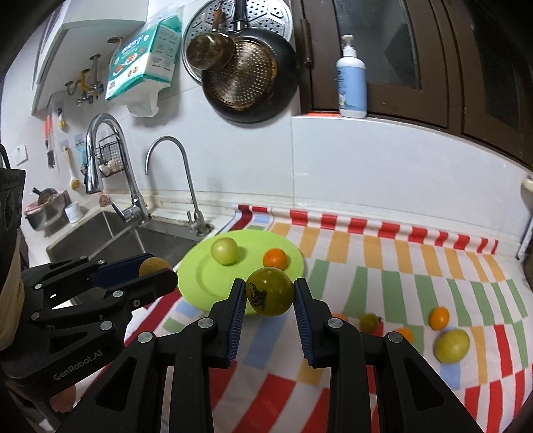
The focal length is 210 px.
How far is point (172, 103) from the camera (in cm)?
45.0
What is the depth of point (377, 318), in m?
0.23
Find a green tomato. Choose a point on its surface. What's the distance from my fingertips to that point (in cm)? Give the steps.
Where the fingertips would meet: at (271, 285), depth ~ 12.9 cm
Green tomato: at (225, 248), depth ~ 35.2 cm
Forward = object depth - fingertip depth = 35.2 - 12.9 = 22.3 cm
Right of the fingertips ~ -7.9 cm
Down from the fingertips ~ -0.2 cm
Straight-line distance = sqrt(forward**2 + right**2 + down**2) = sqrt(22.3**2 + (-7.9)**2 + (-0.2)**2) = 23.7 cm
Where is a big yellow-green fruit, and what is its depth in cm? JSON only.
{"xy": [269, 287], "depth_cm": 10.9}
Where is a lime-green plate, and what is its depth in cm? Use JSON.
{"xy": [204, 281], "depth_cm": 33.4}
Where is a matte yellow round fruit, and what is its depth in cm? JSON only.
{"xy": [150, 265], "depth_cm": 13.4}
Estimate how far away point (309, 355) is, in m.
0.07
